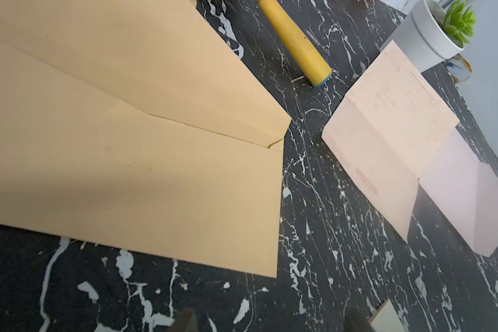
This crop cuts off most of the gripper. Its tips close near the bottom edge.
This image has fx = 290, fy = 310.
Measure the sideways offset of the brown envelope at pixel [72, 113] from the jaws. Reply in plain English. In the left-right direction, the brown envelope at pixel [72, 113] is displaced from the claw by 11.7 centimeters to the left.
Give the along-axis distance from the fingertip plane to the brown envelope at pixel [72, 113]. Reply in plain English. The forward offset of the brown envelope at pixel [72, 113] from the gripper's fingertips along the gripper's pointing direction is 10.3 centimeters.
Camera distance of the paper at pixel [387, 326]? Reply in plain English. In camera coordinates, the paper at pixel [387, 326] has a depth of 23.8 centimeters.
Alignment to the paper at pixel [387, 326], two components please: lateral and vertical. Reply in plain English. In the wrist camera view, aligning the jaws with the paper at pixel [387, 326] takes a move of 9.4 centimeters to the right and 13.3 centimeters down.
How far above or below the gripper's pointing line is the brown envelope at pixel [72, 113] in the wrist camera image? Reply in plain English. In tool coordinates, the vertical delta from the gripper's pointing axis to the brown envelope at pixel [72, 113] is 3.2 centimeters up.
